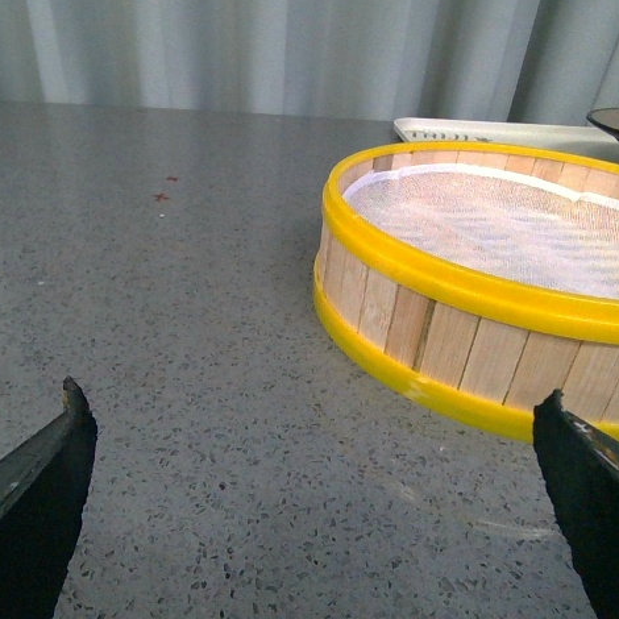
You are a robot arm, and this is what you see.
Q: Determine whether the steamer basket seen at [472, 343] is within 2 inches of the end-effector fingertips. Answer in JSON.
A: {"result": false}
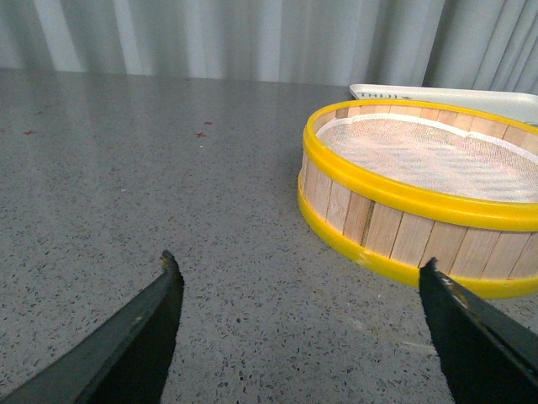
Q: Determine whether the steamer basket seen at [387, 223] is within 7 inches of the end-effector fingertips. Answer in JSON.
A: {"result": true}
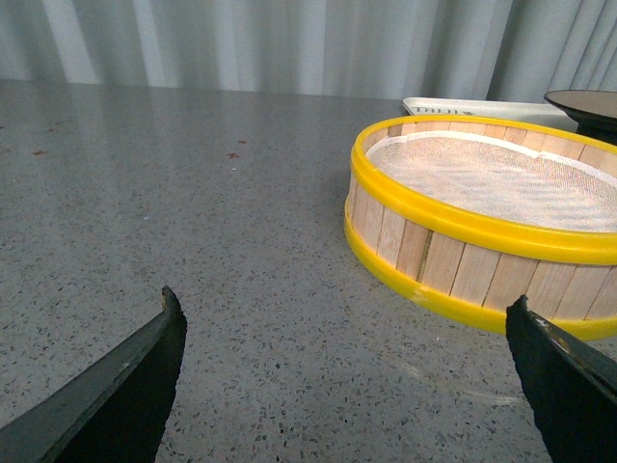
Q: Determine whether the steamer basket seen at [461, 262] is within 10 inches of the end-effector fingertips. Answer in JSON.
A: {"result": true}
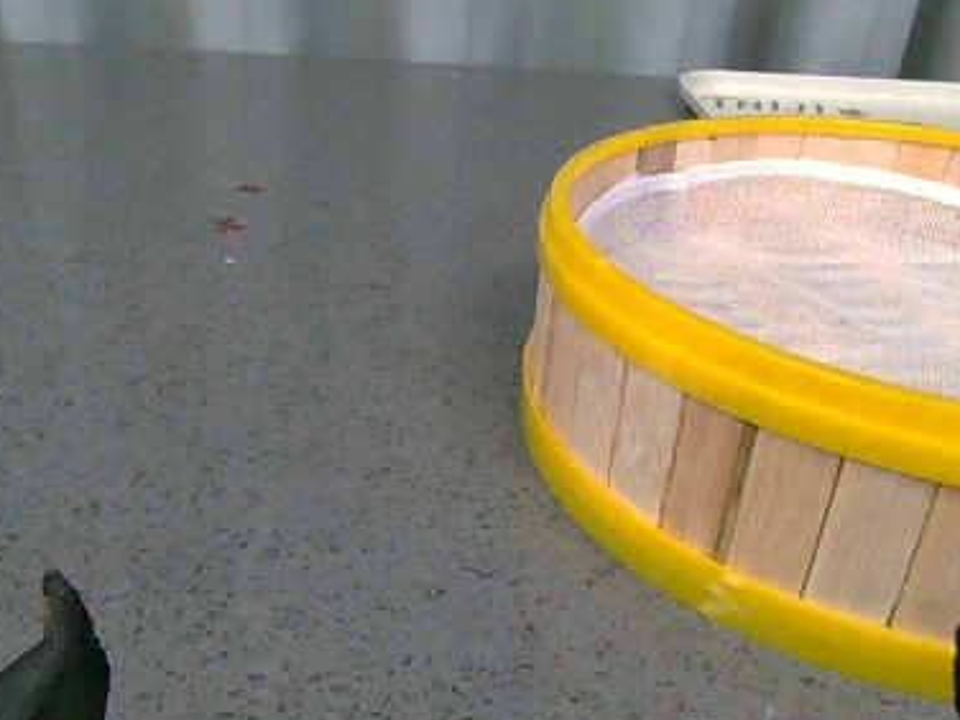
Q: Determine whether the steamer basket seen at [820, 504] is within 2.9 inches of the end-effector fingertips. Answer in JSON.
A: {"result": false}
